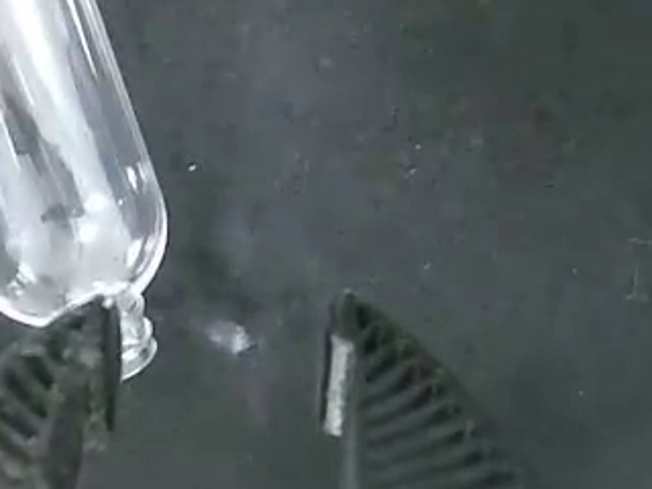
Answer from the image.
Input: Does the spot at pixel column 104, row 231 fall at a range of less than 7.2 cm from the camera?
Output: No.
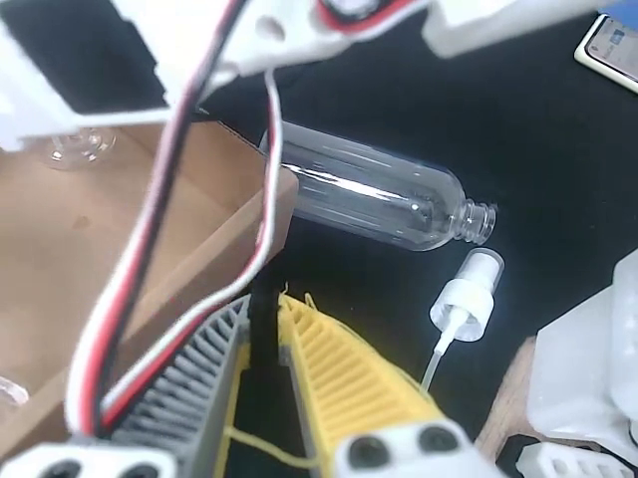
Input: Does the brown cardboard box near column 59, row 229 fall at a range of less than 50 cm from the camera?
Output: Yes.
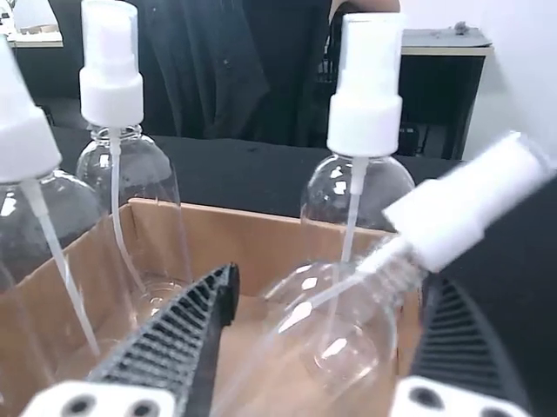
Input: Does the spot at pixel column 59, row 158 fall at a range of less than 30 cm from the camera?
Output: Yes.
